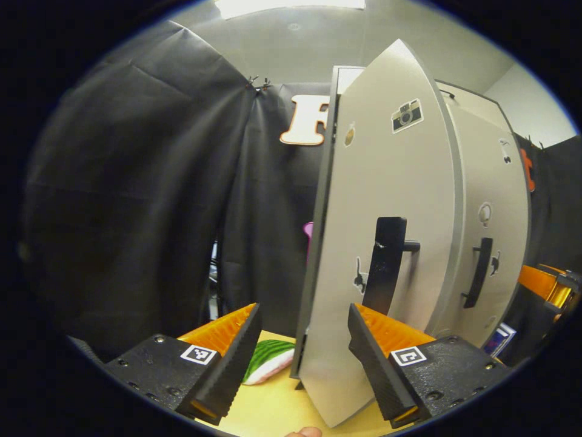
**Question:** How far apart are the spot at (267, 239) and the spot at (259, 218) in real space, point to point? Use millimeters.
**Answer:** Around 96 millimeters, point to point.

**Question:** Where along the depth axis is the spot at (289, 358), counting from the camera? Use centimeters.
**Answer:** The spot at (289, 358) sits about 48.5 centimeters away.

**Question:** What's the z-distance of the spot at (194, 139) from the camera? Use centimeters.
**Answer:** It's roughly 51.4 centimeters from the lens.

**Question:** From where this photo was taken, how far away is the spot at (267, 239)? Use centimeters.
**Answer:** Maybe 73.8 centimeters.

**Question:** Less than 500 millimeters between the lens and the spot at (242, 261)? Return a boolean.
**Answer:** False

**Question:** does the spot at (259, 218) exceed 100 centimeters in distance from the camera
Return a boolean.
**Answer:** False

